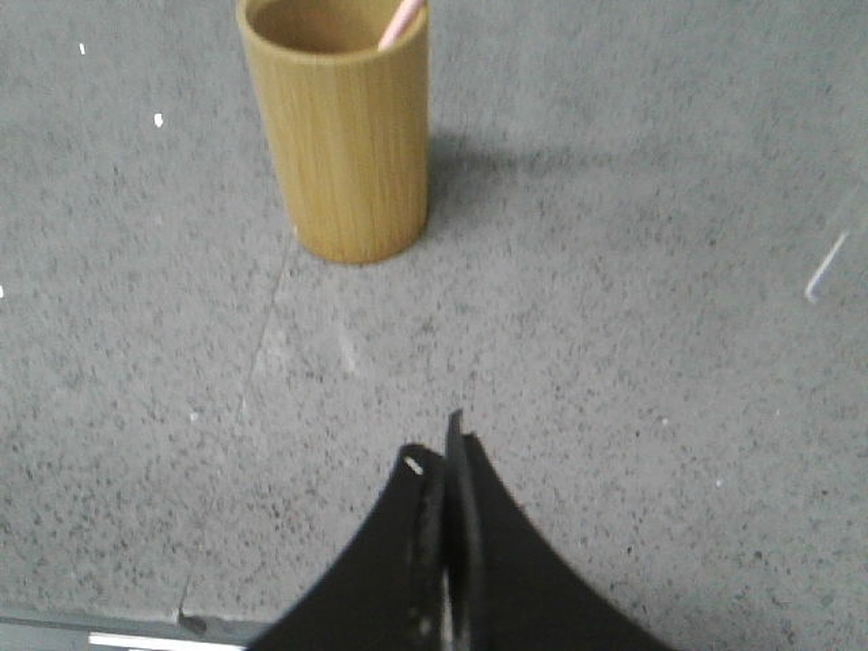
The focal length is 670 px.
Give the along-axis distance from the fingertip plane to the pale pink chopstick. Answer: Around 21.3 cm to go.
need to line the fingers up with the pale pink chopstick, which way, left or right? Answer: Should be left.
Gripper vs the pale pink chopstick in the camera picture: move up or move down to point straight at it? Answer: Move the hand up.
